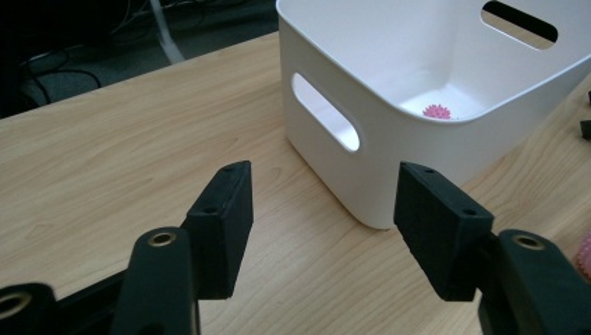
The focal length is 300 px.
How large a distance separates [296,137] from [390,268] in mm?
148

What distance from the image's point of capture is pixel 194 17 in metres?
1.82

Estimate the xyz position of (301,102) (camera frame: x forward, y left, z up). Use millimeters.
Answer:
(253, -5, 54)

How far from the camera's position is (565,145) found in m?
0.35

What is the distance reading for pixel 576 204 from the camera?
0.30 metres

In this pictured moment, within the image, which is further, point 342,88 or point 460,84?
point 460,84

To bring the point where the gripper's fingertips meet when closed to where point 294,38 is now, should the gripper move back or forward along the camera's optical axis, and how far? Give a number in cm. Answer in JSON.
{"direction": "forward", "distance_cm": 9.9}

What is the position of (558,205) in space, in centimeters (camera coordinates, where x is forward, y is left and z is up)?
(30.0, -26.2, -3.8)

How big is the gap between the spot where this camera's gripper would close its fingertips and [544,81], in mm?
161

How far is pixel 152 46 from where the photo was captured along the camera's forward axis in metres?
1.62

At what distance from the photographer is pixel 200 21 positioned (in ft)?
5.88

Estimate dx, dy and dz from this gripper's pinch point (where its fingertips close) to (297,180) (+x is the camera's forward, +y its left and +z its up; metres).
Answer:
(0.196, 0.008, -0.006)

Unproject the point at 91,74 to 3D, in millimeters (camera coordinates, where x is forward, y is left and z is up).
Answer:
(1463, 996, 454)

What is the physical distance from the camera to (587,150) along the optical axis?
34.7 centimetres

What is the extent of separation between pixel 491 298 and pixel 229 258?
62mm

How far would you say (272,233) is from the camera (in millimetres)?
274

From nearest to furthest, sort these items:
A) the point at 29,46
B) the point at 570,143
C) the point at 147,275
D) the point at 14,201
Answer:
1. the point at 147,275
2. the point at 14,201
3. the point at 570,143
4. the point at 29,46

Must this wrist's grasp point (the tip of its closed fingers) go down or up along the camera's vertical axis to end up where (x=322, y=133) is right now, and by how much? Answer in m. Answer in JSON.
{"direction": "up", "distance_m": 0.035}

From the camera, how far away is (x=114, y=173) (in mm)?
308

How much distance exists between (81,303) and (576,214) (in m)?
0.40

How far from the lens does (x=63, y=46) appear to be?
157.0 cm

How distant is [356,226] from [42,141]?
0.35m

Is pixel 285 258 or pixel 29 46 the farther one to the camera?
pixel 29 46

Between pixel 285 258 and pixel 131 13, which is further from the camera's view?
pixel 131 13

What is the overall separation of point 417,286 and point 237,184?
0.730 feet

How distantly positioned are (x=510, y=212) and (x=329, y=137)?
0.20 m

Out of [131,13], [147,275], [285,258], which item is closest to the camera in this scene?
[147,275]
